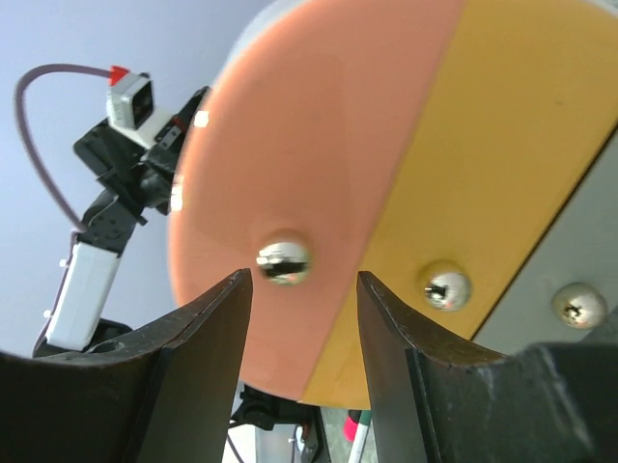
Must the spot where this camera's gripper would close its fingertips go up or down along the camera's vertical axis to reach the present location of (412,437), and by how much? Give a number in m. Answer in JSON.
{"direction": "down", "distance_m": 0.019}

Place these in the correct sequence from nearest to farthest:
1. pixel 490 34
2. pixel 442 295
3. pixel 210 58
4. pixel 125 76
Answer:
pixel 490 34 → pixel 442 295 → pixel 125 76 → pixel 210 58

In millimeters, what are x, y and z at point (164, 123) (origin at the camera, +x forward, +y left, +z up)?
(405, 163, 113)

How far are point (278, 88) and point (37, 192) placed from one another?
811 millimetres

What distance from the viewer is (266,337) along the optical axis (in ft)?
0.62

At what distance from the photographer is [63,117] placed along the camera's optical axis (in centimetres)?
67.2

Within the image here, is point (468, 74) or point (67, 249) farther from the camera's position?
point (67, 249)

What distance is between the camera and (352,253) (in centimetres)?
16.4

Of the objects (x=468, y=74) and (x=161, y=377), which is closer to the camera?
(x=161, y=377)

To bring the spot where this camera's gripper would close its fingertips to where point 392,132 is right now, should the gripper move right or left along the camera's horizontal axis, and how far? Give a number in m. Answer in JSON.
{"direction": "right", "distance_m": 0.033}

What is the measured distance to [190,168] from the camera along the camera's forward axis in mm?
139

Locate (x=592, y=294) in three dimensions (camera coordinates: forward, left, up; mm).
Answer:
(185, -136, -32)

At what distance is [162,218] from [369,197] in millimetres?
726

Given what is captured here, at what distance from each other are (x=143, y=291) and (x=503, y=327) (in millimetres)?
811

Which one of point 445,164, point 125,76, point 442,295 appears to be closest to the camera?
point 445,164

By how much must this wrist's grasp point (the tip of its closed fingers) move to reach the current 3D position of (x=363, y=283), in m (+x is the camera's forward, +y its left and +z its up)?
(-0.022, -0.021, 0.001)

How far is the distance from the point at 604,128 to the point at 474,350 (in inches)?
4.93

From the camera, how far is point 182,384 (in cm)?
7.6

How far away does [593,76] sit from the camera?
13.3 cm

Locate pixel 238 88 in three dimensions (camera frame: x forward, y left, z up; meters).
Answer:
(0.125, 0.026, 0.047)

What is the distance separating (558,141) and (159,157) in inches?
12.99

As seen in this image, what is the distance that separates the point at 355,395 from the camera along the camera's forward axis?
0.22 m

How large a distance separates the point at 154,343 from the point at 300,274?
3.19 inches

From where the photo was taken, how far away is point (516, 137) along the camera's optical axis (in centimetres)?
14.3

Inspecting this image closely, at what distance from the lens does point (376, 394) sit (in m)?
0.10

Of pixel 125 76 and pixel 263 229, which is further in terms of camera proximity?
pixel 125 76

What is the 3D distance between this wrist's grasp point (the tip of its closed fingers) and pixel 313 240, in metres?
0.02
